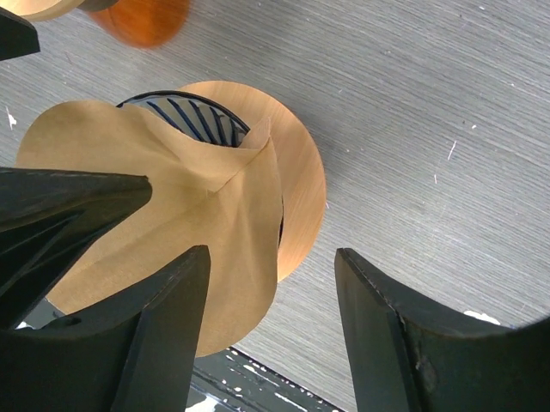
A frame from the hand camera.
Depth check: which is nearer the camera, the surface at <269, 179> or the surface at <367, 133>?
The surface at <269, 179>.
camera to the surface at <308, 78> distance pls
12.7 inches.
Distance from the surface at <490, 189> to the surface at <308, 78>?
7.1 inches.
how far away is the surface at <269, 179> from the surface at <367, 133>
8.1 inches.
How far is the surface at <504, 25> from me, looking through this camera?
11.3 inches.
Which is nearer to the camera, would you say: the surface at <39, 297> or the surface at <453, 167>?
The surface at <39, 297>.
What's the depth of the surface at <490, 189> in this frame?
12.1 inches.
